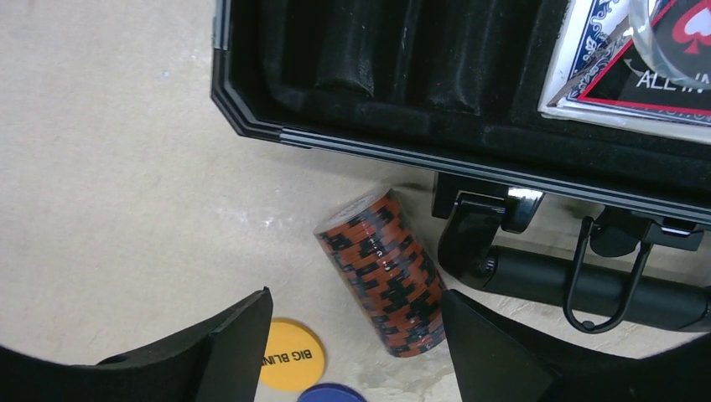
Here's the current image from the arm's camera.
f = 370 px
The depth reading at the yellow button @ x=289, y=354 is 8 inches.
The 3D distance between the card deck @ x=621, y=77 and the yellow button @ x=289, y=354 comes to 8 inches.
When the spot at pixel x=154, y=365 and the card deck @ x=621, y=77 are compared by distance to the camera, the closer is the spot at pixel x=154, y=365.
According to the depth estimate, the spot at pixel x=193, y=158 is 7 inches from the camera.
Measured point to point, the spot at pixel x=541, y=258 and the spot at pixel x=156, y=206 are 8 inches apart.
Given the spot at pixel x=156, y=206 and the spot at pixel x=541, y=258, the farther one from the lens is the spot at pixel x=156, y=206.
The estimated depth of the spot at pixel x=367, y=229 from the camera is 5 inches.
